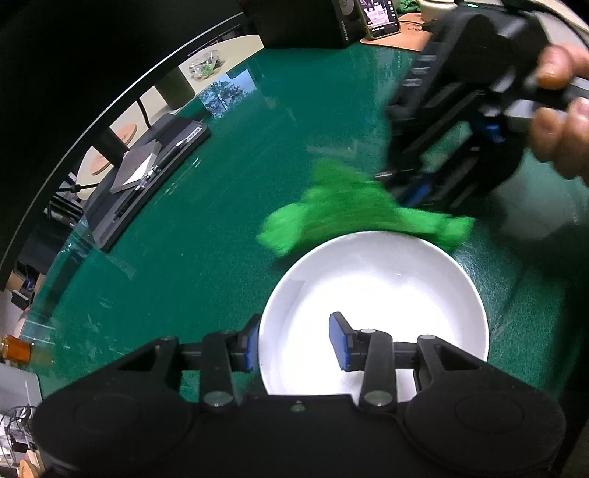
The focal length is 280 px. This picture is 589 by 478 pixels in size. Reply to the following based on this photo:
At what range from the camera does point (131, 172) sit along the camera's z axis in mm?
370

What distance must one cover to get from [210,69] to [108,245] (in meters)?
0.66

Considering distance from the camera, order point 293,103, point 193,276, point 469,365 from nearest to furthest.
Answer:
point 469,365 < point 193,276 < point 293,103

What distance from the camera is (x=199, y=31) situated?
1.002 ft

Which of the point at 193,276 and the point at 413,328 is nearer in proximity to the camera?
the point at 413,328

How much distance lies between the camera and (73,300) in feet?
1.05

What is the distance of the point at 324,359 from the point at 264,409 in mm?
109

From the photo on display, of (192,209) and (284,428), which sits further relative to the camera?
(192,209)

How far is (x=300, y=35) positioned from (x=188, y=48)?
0.876ft

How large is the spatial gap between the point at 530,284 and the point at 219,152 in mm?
391

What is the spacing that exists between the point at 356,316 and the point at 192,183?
28.1 centimetres

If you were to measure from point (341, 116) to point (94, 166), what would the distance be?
828 millimetres

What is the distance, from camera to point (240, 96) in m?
0.42

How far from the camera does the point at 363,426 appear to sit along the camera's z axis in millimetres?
50

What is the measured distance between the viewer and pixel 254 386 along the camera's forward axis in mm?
184

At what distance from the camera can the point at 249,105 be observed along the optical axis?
39.5 centimetres

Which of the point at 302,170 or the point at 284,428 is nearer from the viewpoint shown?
the point at 284,428

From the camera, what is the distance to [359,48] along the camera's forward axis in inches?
16.34

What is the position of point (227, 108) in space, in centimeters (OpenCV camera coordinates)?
(-13.0, -24.9, 41.4)

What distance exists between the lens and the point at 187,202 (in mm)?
319

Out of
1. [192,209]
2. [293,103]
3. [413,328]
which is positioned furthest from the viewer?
[293,103]

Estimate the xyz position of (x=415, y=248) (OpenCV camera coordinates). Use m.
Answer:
(0.069, -0.002, 0.157)

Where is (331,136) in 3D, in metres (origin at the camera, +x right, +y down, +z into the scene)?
(0.035, -0.136, 0.300)
